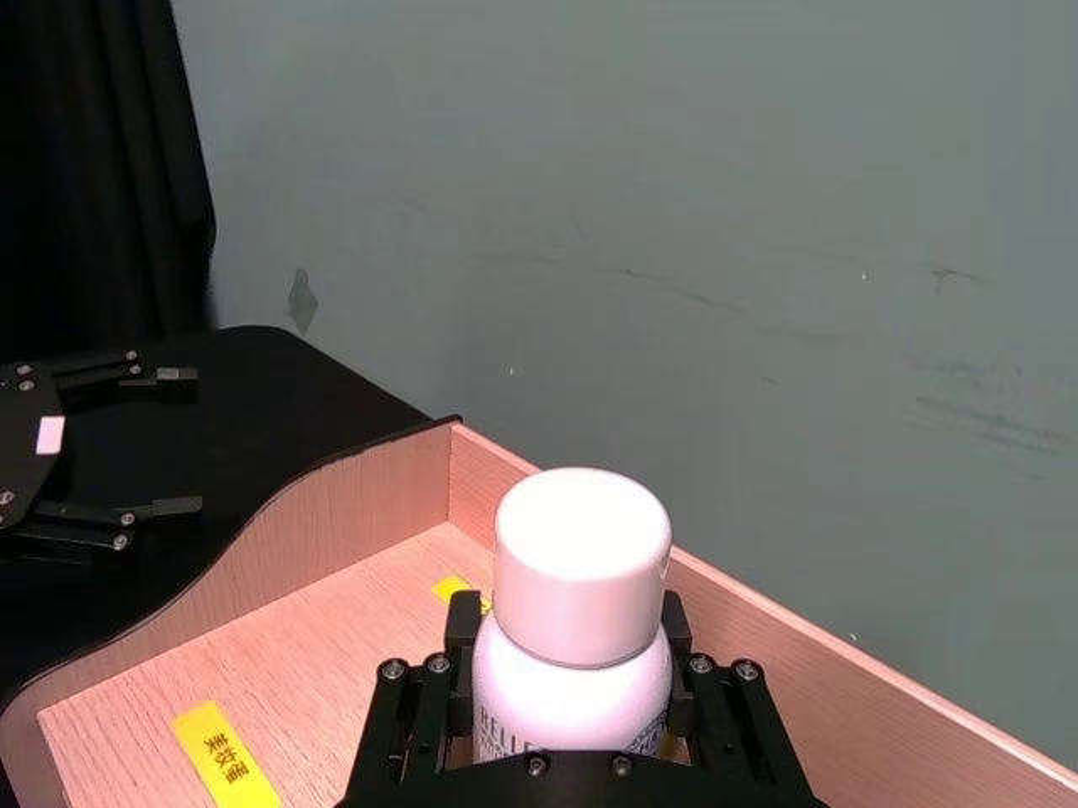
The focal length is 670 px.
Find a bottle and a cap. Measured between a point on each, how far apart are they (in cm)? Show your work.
Bottle: pixel (570, 660), depth ≈ 11.9 cm
Cap: pixel (581, 551), depth ≈ 11.7 cm
Gap in the image plane ≈ 2.0 cm
Depth gap = 11.9 - 11.7 = 0.2 cm
Distance = √(gap in the image plane² + depth gap²) = √(2.0² + 0.2²) = 2.0 cm
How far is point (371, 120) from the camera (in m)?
0.569
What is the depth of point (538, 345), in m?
0.497
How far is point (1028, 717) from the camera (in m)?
0.320
